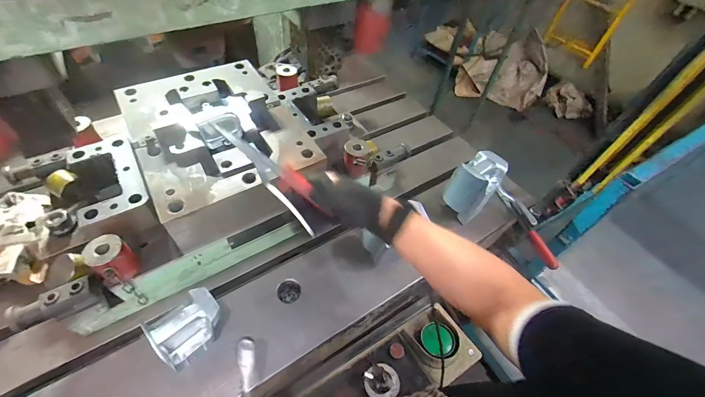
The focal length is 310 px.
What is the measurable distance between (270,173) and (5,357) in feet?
1.664

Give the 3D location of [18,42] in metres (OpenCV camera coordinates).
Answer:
(-0.256, -0.120, 0.241)

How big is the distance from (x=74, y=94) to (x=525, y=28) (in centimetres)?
245.7

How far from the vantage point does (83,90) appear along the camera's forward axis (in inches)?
29.75

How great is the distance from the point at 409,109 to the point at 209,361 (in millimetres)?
941

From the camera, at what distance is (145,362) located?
0.517 metres

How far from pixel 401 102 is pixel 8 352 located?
3.638 ft

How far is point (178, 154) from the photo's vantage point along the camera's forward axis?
51.3 cm

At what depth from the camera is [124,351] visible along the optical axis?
0.514 meters

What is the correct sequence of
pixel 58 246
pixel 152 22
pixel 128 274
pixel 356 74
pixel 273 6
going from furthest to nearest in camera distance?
pixel 356 74 > pixel 58 246 > pixel 128 274 > pixel 273 6 > pixel 152 22

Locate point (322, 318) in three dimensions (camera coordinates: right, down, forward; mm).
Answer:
(-58, 229, 603)

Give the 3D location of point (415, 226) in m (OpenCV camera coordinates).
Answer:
(0.083, 0.037, 0.417)

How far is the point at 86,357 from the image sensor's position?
19.79 inches

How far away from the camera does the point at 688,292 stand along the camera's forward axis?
3.456 ft

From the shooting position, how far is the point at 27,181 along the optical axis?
1.974 ft

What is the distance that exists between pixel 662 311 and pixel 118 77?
186.8 cm

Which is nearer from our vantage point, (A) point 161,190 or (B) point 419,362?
(A) point 161,190

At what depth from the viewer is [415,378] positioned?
0.642 m

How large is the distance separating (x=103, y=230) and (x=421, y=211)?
1.883ft

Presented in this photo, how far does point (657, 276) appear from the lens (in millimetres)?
1065

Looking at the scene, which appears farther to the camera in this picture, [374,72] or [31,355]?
[374,72]

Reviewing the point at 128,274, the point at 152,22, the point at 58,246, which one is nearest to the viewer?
the point at 152,22

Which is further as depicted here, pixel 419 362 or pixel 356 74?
pixel 356 74
